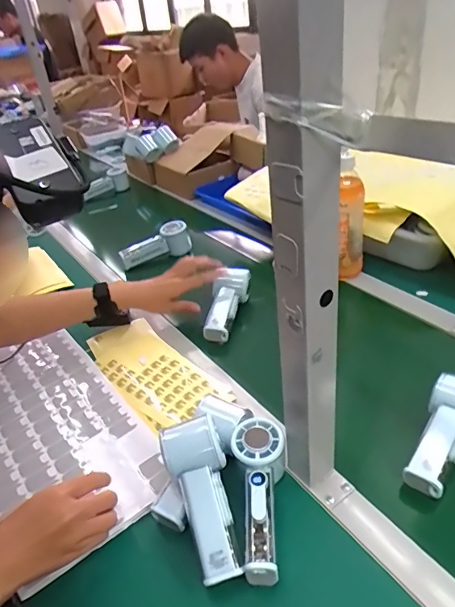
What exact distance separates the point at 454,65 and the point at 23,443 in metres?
1.049

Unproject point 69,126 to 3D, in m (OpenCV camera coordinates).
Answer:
(-0.721, -0.809, 2.107)

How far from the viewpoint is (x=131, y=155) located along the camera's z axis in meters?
1.455

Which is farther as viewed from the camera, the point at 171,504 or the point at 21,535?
the point at 171,504

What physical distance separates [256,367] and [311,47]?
2.191 feet

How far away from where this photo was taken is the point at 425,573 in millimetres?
432

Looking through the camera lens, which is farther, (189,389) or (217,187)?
(217,187)

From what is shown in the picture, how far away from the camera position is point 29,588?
17.62 inches

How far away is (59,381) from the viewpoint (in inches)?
27.30

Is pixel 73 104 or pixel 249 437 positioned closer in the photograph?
pixel 249 437

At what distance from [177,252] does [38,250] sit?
333 millimetres

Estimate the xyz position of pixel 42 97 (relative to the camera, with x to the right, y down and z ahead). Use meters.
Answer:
(-0.927, -1.031, 2.307)

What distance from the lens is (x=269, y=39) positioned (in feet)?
0.934

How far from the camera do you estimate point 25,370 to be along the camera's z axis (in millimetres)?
738

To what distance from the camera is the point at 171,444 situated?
478 millimetres

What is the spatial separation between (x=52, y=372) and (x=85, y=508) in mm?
310

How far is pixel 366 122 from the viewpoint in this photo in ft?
0.982

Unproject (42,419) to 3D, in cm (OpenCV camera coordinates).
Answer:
(-25.6, 16.0, 63.7)

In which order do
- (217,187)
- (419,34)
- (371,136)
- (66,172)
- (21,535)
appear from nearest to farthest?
(371,136), (66,172), (21,535), (419,34), (217,187)

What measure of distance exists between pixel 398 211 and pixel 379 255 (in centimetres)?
8.3

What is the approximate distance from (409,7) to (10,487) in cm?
111.4

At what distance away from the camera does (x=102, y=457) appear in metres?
0.570

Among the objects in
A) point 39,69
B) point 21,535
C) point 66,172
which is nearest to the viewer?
point 66,172
